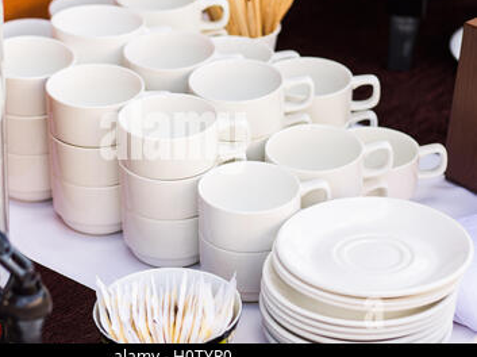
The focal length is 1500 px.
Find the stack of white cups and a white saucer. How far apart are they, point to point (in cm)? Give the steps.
Stack of white cups: pixel (168, 172), depth ≈ 117.2 cm
White saucer: pixel (374, 248), depth ≈ 112.4 cm
Difference across the image ≈ 16.5 cm
Depth difference = 117.2 - 112.4 = 4.8 cm
Total distance = √(difference across the image² + depth difference²) = √(16.5² + 4.8²) = 17.2 cm
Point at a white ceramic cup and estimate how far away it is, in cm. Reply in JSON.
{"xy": [176, 137], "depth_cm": 120.2}
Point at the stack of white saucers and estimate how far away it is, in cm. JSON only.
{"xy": [365, 273], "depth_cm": 108.9}
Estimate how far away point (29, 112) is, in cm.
128.8
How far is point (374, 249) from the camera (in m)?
1.123
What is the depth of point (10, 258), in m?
0.944
